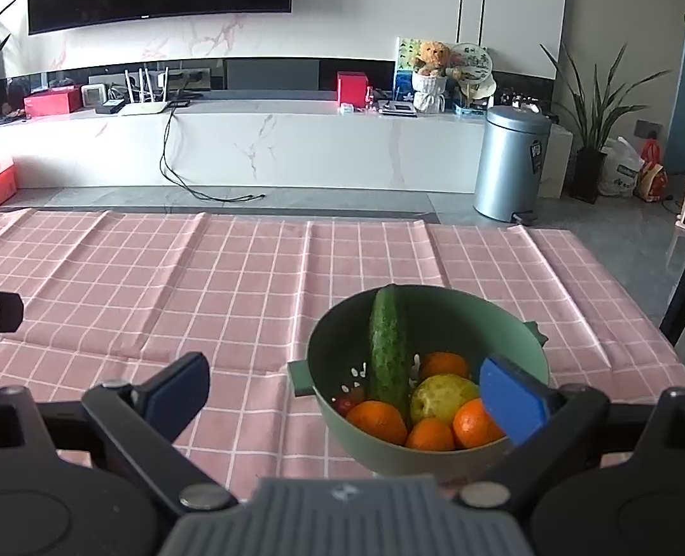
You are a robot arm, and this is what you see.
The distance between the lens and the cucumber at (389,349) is 38.7 cm.
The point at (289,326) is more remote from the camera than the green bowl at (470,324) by 7.4 cm.
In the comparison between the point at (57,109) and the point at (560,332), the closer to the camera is the point at (560,332).
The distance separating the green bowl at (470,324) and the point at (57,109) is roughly 205.7 cm.
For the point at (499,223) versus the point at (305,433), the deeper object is the point at (499,223).
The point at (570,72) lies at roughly 183.8 cm from the camera.
